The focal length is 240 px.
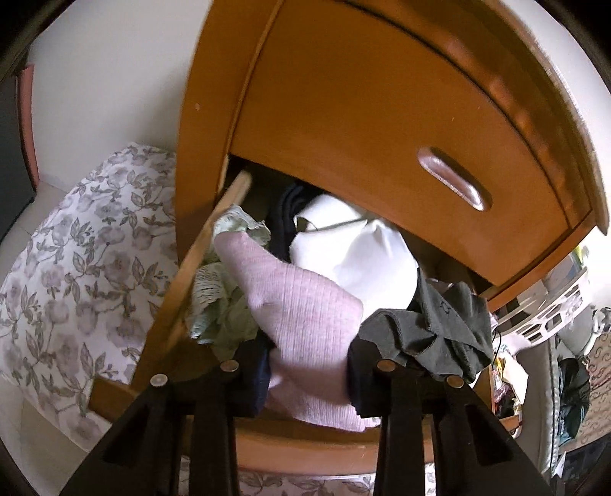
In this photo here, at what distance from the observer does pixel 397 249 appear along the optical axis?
0.25 m

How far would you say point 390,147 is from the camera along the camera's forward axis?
0.18 meters

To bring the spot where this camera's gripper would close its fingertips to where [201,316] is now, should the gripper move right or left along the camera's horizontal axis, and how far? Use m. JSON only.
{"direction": "left", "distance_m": 0.072}

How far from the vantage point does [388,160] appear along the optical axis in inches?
7.72

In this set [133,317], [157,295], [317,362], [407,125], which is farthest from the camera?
[157,295]

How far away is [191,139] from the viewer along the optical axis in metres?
0.19

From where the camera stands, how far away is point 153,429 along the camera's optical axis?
1.72 inches

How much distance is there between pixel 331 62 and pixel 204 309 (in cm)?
21.2

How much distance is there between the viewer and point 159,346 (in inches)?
4.94

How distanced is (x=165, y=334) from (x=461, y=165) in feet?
0.95

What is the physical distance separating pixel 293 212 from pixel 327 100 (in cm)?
11.3

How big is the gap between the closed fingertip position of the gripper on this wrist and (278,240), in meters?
0.10

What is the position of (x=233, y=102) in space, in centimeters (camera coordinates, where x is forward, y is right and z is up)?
(16.1, -6.2, 13.9)

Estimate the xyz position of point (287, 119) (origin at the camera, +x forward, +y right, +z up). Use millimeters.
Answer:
(179, -15, 126)

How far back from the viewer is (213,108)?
0.16 m

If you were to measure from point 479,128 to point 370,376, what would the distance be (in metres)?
0.23

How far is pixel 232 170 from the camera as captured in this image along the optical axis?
0.23 meters

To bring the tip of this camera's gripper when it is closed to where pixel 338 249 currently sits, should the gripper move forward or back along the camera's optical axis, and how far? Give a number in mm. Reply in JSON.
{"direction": "forward", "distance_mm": 95}

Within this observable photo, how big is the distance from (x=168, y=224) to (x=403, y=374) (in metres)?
0.51

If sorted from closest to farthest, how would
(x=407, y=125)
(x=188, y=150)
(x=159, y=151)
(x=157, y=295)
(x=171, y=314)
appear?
(x=171, y=314) < (x=407, y=125) < (x=188, y=150) < (x=157, y=295) < (x=159, y=151)

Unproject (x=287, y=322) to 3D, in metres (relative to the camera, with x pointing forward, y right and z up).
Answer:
(0.095, -0.007, -0.025)

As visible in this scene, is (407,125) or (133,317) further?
(133,317)

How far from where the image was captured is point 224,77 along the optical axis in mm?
142

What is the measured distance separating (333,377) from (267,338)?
3.3 cm

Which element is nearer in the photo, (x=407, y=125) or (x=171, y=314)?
(x=171, y=314)

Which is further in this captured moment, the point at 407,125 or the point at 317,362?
the point at 407,125

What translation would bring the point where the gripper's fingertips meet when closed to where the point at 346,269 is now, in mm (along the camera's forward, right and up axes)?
(92, 41, 28)
